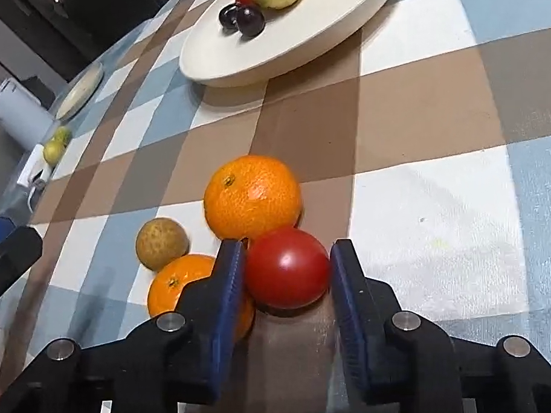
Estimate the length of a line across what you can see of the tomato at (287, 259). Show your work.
True size: about 2.9 cm
Opposite edges: (287, 226), (287, 310)
Size in the image = 310 - 226 = 84 px
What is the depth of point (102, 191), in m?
0.29
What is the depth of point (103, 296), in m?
0.20
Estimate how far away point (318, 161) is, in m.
0.17
